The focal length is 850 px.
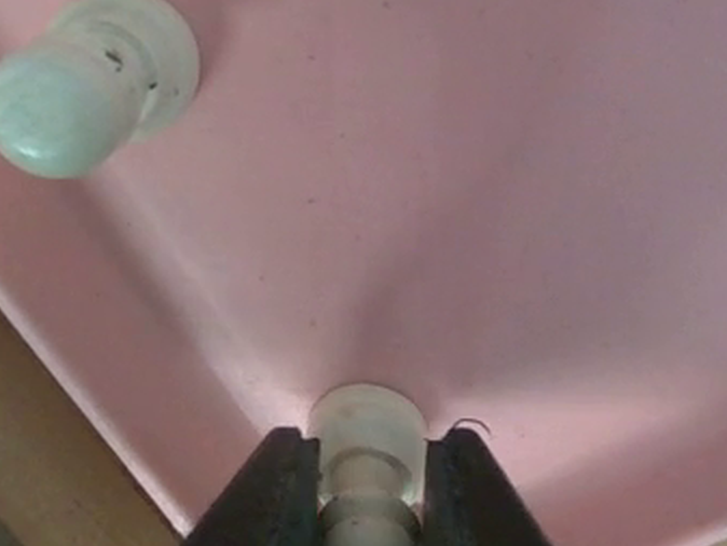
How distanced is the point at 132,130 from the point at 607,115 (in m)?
0.052

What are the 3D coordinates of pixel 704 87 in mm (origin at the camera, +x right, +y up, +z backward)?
(38, 21, -92)

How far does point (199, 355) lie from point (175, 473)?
0.046ft

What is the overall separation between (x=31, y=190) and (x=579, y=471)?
0.251ft

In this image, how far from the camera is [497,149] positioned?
0.312 feet

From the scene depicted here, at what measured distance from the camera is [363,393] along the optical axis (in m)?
0.107

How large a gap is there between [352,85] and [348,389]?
0.127 feet

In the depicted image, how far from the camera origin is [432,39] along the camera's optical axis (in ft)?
0.295

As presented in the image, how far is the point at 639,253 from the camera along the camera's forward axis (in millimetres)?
101

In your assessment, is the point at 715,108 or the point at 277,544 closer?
the point at 277,544

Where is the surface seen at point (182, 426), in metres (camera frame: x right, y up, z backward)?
(-0.022, -0.018, -0.105)

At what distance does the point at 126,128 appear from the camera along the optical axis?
0.073m

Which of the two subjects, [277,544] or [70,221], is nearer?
[277,544]

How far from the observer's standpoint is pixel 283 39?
90 mm

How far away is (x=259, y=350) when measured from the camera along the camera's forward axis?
10.7 centimetres

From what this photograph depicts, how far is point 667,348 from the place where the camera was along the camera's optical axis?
0.106m

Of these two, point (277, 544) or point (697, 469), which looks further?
point (697, 469)

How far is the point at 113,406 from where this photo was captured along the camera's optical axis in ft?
0.319

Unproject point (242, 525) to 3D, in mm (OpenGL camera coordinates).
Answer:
(-10, -20, -72)

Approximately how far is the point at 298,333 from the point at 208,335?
0.011 meters
